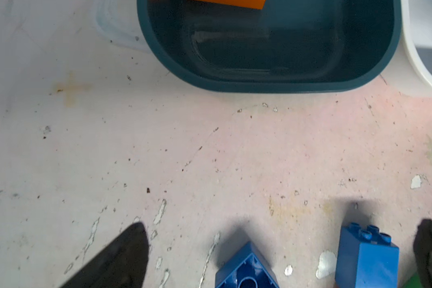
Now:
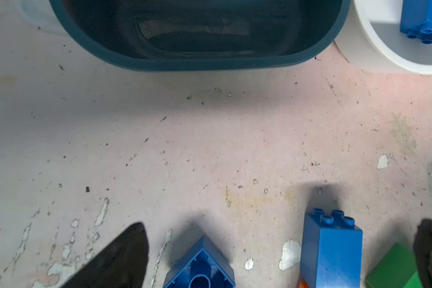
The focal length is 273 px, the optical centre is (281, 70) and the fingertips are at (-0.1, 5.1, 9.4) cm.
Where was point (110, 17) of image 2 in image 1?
[175, 34]
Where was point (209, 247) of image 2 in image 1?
[255, 251]
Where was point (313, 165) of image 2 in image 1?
[350, 180]
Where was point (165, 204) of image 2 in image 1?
[215, 208]
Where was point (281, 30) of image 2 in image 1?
[326, 52]
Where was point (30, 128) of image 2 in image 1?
[101, 132]
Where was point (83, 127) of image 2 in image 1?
[145, 133]
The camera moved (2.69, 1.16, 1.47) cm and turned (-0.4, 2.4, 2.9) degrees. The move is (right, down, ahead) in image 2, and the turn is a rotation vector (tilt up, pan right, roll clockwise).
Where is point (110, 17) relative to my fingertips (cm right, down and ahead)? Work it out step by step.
Same point in image 1: (175, 34)
Lens distortion: small
Corrected for the turn = (175, 34) rotated by (0.4, -2.4, -2.9) degrees = (160, 37)
Shift in x = 160 - 110 = 50 px
Pixels from centre = 160 - 281 = -121 px
Depth = (focal length · move right - pixels from centre · move ahead) / shift = (273 · 2.69 - (-121) · 1.47) / 50 = (734.37 - (-177.87)) / 50 = 912.24 / 50 = 18.2 cm
Right of the camera = (x - centre x) · depth / focal length = (110 - 281) · 18.2 / 273 = -11.4 cm
Down from the camera = (y - centre y) · depth / focal length = (17 - 70) · 18.2 / 273 = -3.5 cm
From the fingertips = (right, down, depth) - fingertips = (-11.4, -3.5, 18.2) - (-0.1, 5.1, 9.4) = (-11.3, -8.6, 8.8) cm
Would the fingertips close on that exact spot? no
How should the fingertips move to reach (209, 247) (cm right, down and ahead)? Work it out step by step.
Same point in image 1: (255, 251)
Lens distortion: small
Corrected for the turn = (255, 251) rotated by (0.4, -2.4, -2.9) degrees = (253, 250)
Shift in x = 253 - 209 = 44 px
Pixels from centre = 253 - 281 = -28 px
Depth = (focal length · move right - pixels from centre · move ahead) / shift = (273 · 2.69 - (-28) · 1.47) / 44 = (734.37 - (-41.16)) / 44 = 775.53 / 44 = 17.6 cm
Right of the camera ≈ -4.6 cm
Down from the camera ≈ 10.6 cm
From the fingertips = (right, down, depth) - fingertips = (-4.6, 10.6, 17.6) - (-0.1, 5.1, 9.4) = (-4.5, 5.5, 8.2) cm
Would the fingertips close on that exact spot? no
